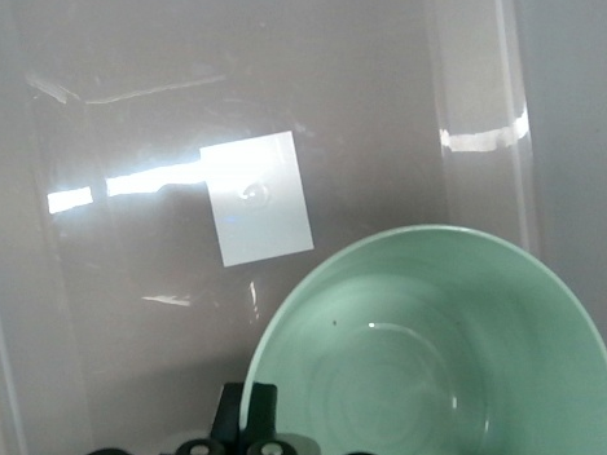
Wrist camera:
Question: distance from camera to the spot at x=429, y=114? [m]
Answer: 0.200 m

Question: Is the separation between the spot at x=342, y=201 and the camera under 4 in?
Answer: no

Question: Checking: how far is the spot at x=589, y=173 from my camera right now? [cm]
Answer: 20.7 cm

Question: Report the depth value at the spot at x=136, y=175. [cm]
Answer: 18.9 cm

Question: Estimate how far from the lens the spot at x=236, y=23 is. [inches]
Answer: 7.5 in

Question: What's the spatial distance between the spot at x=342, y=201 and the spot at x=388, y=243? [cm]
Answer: 4.7 cm

